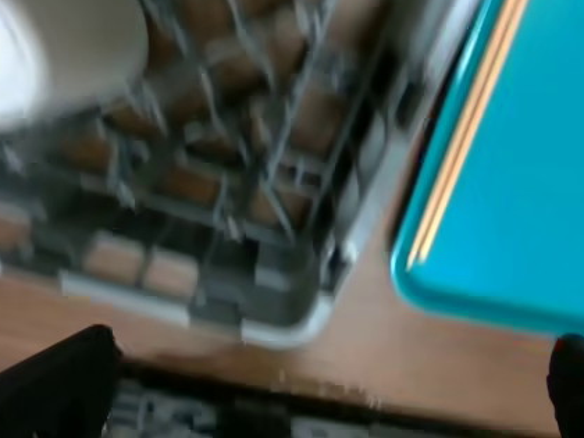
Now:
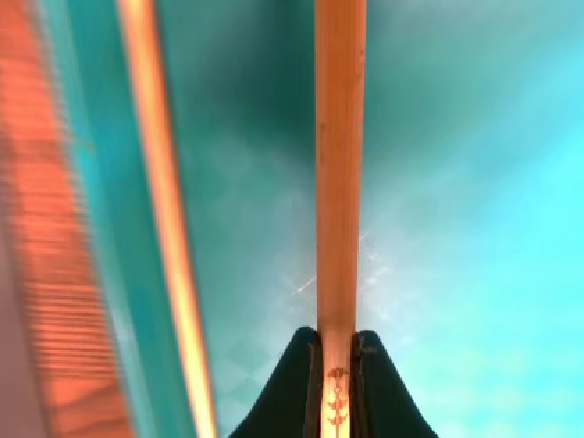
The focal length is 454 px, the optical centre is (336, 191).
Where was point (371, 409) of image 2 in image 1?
on the gripper
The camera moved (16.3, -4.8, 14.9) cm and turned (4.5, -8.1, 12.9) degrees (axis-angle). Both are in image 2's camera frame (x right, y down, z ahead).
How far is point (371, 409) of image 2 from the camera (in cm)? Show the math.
Same point in image 1: it moves with the camera, so can't triangulate
Estimated depth ≈ 6.3 cm
